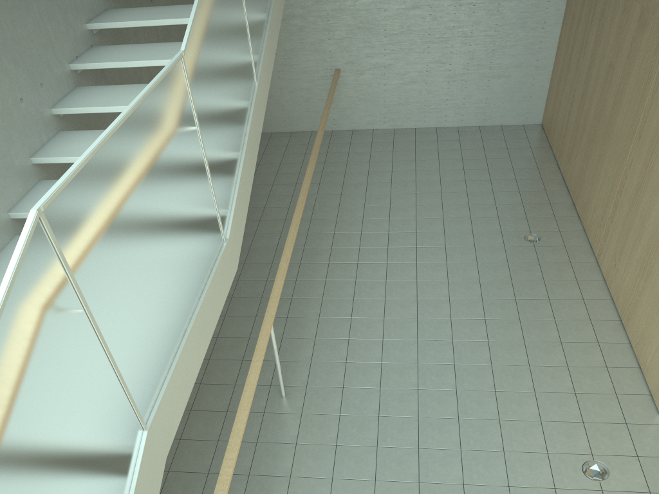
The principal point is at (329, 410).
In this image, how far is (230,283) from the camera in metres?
3.46

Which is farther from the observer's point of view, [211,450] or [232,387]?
[232,387]

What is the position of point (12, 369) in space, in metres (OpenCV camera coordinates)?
(-0.89, -0.12, 1.54)

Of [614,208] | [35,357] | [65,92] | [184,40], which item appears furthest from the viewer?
[614,208]

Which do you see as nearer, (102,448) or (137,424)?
(102,448)

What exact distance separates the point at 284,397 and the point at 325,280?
1759mm

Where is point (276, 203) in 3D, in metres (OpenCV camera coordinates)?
(-0.69, -2.70, 7.12)

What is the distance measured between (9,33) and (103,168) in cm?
267

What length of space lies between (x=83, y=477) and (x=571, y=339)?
14.6 ft

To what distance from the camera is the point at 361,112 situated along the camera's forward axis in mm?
8382

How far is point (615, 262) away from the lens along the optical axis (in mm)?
5283

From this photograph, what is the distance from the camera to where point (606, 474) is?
3992 mm

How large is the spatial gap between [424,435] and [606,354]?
6.22 feet

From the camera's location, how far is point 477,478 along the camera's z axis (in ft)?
13.3

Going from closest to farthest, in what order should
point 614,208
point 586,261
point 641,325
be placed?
point 641,325 < point 614,208 < point 586,261

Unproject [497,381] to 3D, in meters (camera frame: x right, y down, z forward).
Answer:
(1.45, -0.25, 4.70)

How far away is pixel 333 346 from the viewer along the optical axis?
5.15 metres

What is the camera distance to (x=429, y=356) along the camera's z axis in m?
4.97

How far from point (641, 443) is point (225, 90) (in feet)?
12.5

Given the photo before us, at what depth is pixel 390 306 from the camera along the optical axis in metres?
5.50

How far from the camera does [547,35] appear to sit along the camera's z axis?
7.43m

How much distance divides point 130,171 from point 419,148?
677 cm
